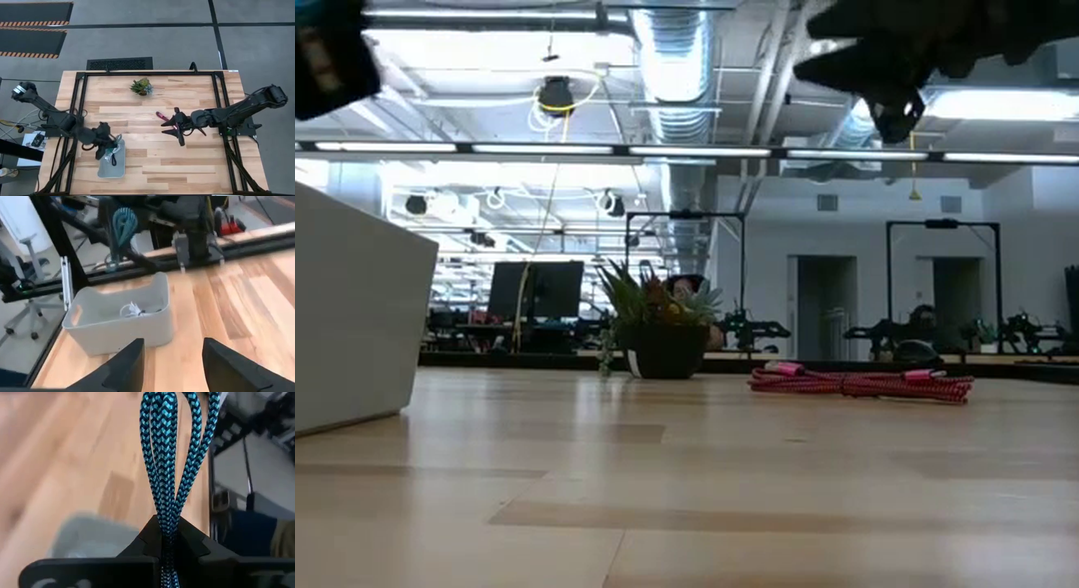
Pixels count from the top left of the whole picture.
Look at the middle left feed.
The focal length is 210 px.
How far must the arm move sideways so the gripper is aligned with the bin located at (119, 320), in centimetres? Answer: The horizontal offset in the image from the tool tip to the bin located at (119, 320) is 7.0 cm to the left.
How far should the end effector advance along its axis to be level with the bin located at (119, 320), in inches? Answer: The forward offset of the bin located at (119, 320) from the gripper's fingertips along the tool axis is 9.3 in.
